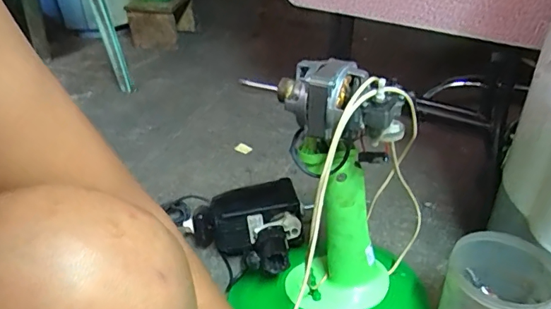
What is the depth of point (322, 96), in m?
0.51
